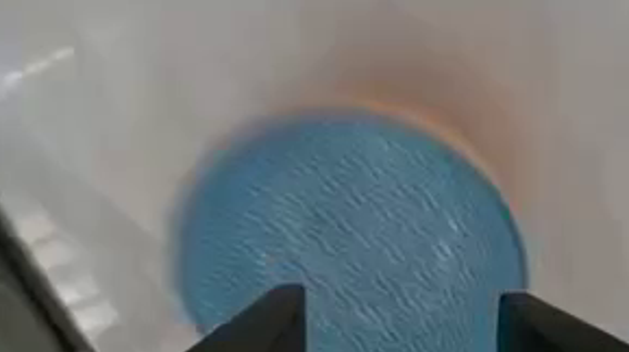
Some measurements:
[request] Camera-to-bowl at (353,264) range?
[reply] 0.21 metres
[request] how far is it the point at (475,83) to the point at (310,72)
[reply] 0.06 metres
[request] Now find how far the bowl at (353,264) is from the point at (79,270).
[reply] 0.15 metres
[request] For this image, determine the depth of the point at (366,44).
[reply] 0.25 metres
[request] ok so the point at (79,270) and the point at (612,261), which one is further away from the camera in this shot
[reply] The point at (79,270)
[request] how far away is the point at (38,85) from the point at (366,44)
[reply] 0.13 metres
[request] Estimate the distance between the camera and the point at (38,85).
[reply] 0.28 metres
